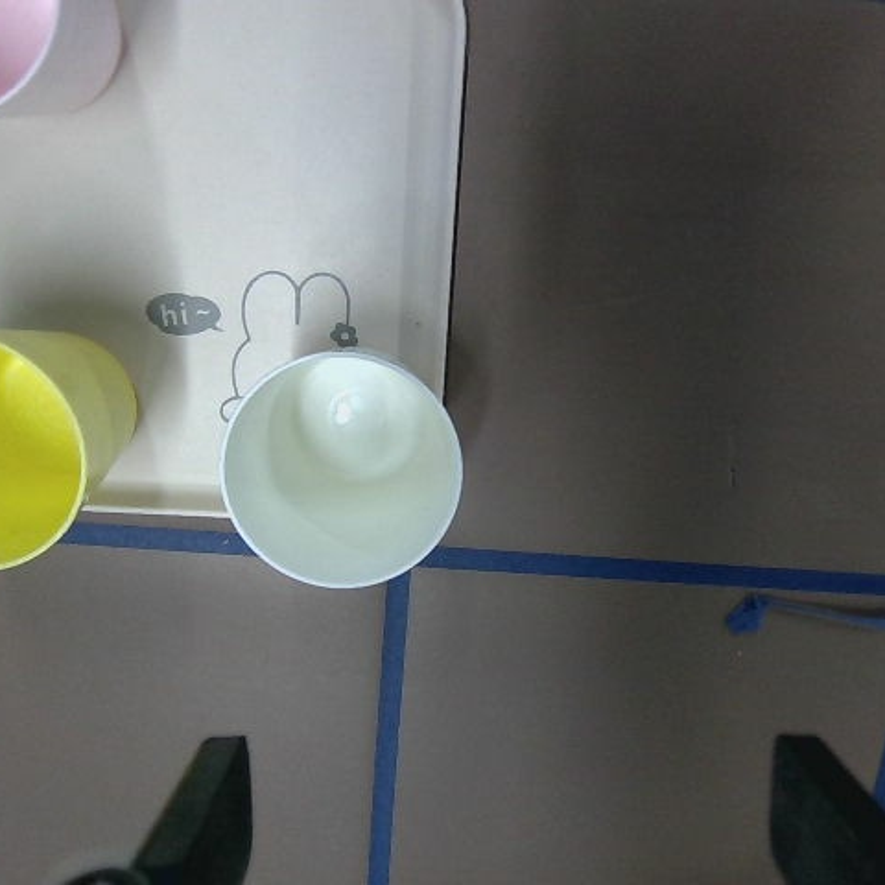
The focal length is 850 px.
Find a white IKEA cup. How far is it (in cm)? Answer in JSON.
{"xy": [343, 469], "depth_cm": 35.6}
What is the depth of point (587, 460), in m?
0.36
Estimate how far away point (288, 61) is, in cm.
31.4
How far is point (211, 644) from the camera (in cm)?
37.6
